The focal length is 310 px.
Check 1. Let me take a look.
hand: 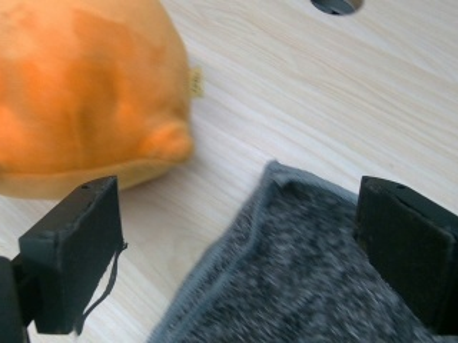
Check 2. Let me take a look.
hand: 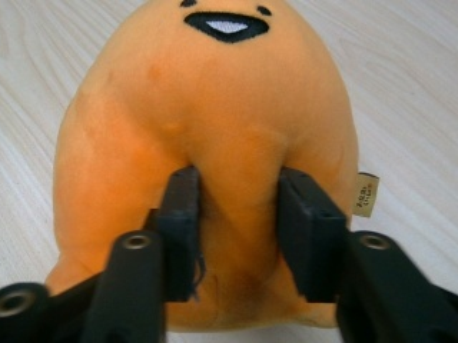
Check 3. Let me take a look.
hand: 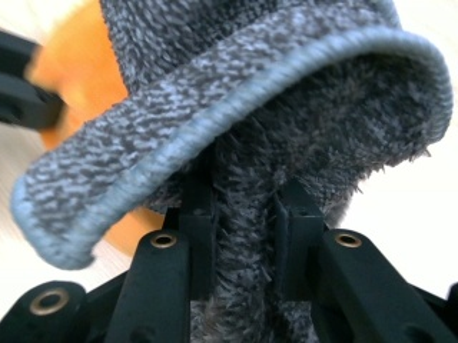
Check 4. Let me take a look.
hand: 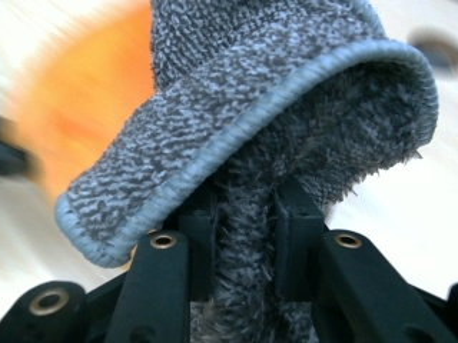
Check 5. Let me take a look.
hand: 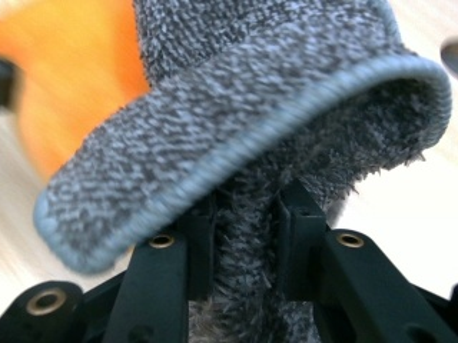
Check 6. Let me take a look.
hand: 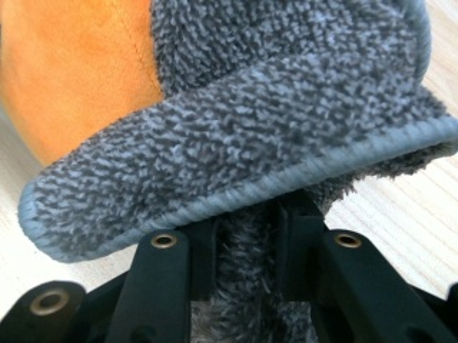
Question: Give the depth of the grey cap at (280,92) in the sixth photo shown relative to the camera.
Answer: Roughly 0.067 metres

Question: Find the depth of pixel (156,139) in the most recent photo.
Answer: Roughly 0.071 metres

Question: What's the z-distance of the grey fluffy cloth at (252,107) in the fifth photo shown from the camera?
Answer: Roughly 0.068 metres

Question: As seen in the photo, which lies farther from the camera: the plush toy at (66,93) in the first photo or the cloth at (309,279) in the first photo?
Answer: The cloth

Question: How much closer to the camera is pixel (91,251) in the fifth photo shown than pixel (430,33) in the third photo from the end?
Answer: 0.237 metres

